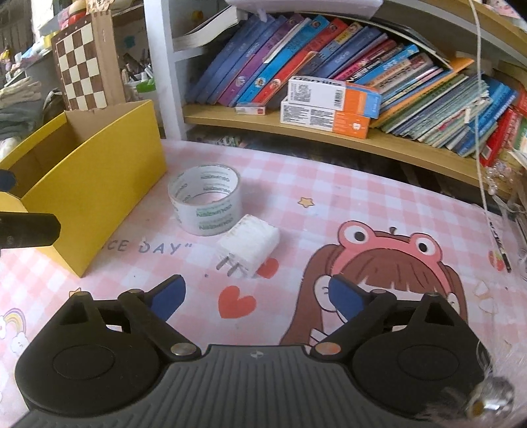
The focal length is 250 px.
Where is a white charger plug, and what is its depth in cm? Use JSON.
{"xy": [249, 246], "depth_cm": 22.3}
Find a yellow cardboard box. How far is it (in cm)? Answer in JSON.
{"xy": [98, 185], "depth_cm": 23.1}
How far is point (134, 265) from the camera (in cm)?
23.7
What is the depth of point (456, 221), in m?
0.274
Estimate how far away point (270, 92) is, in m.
0.407
